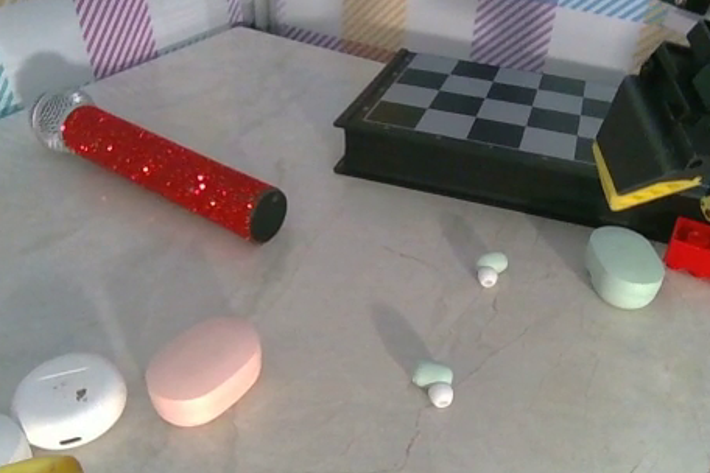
**Determine the physical width of the pink charging case. Tell me briefly.**
Looks like 56 mm.

